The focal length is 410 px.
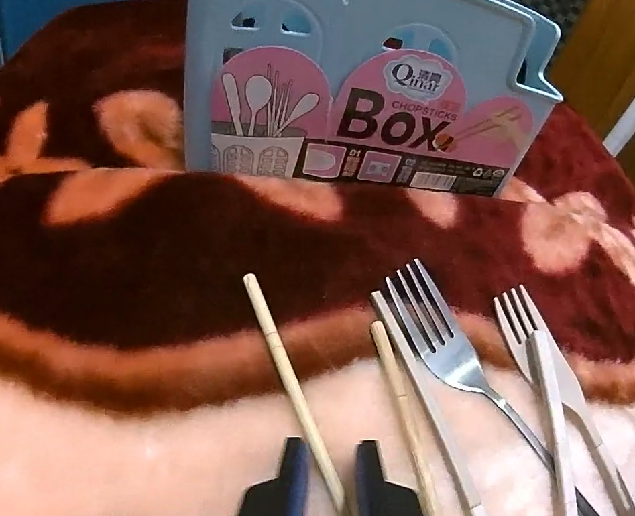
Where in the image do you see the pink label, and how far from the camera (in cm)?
(365, 74), 16.4 cm

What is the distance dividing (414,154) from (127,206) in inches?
5.36

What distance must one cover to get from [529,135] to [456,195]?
0.183 ft

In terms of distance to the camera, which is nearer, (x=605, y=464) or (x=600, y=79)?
(x=605, y=464)

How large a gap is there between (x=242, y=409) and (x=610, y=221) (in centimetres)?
31.3

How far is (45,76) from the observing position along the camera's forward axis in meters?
0.240

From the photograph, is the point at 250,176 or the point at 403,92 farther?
the point at 250,176

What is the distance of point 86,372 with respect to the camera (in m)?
0.121

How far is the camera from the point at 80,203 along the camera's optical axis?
16.5cm

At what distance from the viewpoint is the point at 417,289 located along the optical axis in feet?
0.520

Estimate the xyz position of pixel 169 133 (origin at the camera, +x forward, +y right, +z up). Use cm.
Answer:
(22.4, -8.5, 7.6)

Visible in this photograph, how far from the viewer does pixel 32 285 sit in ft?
0.448

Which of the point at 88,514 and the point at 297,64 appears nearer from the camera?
the point at 88,514

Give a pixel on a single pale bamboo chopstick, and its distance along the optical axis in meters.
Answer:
(288,382), 0.131 meters

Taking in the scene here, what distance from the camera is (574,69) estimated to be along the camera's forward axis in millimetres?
1149

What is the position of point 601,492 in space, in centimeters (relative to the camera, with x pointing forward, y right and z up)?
(12.1, 11.9, -9.1)

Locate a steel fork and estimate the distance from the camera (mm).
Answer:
[439, 342], 152 mm

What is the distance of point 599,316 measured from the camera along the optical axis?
185 mm

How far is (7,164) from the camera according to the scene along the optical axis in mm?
194

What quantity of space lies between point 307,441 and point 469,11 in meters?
0.177
